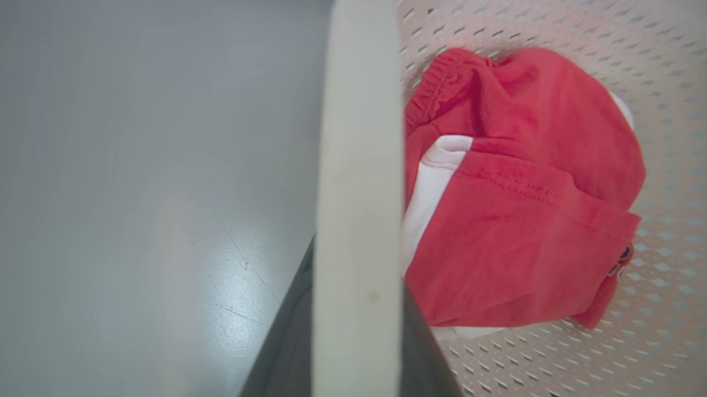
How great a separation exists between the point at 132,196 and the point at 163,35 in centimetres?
18.4

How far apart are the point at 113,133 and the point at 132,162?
3.7cm

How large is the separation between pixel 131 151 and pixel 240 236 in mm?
150

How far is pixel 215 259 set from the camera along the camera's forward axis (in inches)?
12.25

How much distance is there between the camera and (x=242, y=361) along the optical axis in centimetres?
30.4

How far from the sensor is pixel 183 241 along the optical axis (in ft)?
1.00

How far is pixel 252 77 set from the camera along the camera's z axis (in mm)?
321

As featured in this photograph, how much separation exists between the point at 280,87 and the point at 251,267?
0.22 metres

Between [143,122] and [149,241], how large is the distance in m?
0.13

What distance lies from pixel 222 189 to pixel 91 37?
0.700 ft

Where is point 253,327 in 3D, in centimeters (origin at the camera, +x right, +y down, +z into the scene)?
(-11.2, 16.2, 31.6)

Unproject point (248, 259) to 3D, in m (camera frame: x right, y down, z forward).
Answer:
(-0.117, 0.082, 0.318)

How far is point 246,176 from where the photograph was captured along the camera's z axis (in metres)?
0.32

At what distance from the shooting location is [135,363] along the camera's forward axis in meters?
0.24

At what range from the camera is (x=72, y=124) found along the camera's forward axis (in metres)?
0.28

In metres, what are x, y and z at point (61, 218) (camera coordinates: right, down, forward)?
(-0.303, 0.030, 0.273)

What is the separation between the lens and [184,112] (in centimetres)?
30.4

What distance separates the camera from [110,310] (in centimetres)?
26.2
